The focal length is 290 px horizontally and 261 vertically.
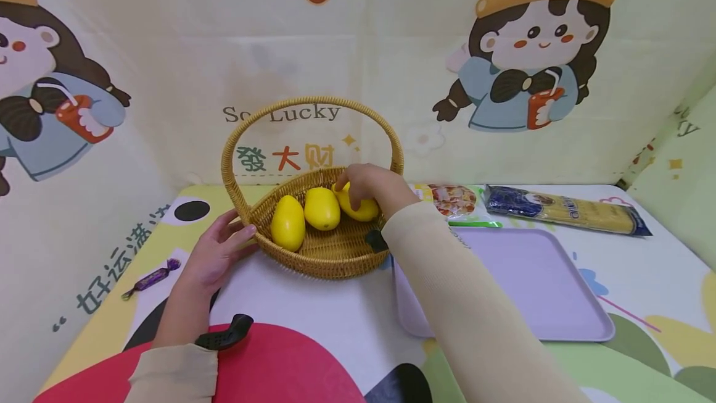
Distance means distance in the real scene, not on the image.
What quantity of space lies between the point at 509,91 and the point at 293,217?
1.508ft

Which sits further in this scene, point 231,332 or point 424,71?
point 424,71

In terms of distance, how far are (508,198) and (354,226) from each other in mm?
320

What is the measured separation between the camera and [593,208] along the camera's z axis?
56.0 cm

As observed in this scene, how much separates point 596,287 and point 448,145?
36.5 cm

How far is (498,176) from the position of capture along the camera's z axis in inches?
24.90

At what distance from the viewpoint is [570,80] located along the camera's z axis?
0.51 metres

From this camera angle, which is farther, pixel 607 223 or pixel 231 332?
pixel 607 223

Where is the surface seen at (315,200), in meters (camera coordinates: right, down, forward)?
(-0.081, -0.003, 0.537)

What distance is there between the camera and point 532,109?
0.54 metres

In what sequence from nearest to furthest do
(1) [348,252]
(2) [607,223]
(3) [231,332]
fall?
(3) [231,332], (1) [348,252], (2) [607,223]

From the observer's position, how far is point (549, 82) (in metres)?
0.51

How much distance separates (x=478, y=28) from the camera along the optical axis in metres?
0.45

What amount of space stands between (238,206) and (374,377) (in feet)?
1.03

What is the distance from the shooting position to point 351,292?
44.9cm

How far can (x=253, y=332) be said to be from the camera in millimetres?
405

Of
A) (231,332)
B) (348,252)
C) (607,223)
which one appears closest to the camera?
(231,332)

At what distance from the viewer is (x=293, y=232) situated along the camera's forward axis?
474 mm

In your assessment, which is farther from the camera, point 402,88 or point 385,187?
point 402,88

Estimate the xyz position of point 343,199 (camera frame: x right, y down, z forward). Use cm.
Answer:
(-2.7, -0.5, 53.7)

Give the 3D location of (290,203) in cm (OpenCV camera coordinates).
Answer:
(-12.2, 0.4, 51.2)

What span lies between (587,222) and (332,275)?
490 millimetres

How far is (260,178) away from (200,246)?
0.25 meters
